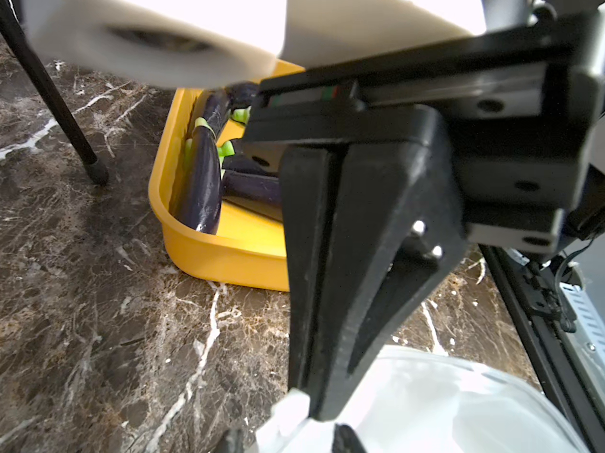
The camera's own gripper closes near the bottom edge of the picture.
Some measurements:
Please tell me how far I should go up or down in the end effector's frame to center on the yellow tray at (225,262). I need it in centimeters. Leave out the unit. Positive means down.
3.2

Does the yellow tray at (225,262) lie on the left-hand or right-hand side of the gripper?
left

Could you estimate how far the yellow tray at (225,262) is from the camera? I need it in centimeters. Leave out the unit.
25.8

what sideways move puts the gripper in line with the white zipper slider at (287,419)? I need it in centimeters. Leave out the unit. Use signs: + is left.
-0.1

